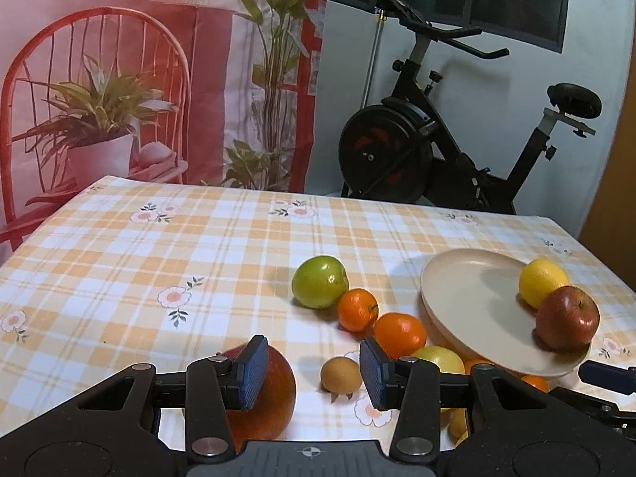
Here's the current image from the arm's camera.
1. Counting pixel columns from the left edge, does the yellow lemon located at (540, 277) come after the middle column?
yes
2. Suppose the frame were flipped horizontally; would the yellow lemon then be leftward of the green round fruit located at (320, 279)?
yes
